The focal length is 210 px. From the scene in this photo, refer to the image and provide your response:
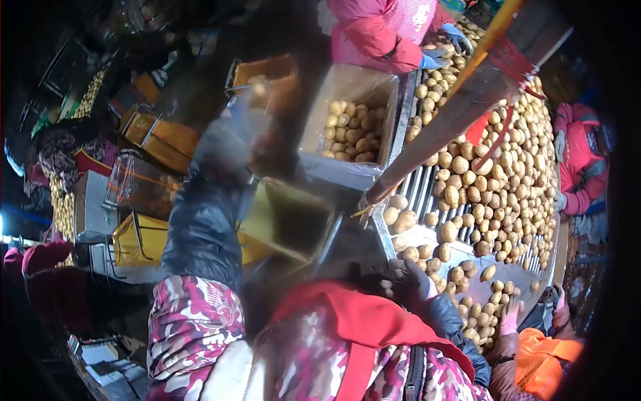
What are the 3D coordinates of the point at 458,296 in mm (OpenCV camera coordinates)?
(481, 316, 475)

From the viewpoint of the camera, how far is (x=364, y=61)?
0.606 m

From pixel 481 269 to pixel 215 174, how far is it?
0.783 meters

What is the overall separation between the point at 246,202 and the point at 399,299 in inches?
15.22

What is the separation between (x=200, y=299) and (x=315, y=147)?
652mm

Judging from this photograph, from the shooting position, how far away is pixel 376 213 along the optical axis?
492 mm

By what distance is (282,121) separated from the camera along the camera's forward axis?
0.828m

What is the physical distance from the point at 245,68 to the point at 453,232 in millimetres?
1093

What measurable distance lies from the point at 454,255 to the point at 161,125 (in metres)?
1.407

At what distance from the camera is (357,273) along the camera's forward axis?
1216 millimetres

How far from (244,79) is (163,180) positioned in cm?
86.7

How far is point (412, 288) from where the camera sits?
0.365 m

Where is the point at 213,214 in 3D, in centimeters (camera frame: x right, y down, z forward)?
(-14.2, 2.4, 28.4)

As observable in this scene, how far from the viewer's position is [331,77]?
0.647 metres

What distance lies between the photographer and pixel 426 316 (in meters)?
0.311

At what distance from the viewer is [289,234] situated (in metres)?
1.269

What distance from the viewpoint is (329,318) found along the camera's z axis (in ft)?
0.700

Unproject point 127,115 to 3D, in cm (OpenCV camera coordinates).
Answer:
(-169.9, -77.8, 123.9)
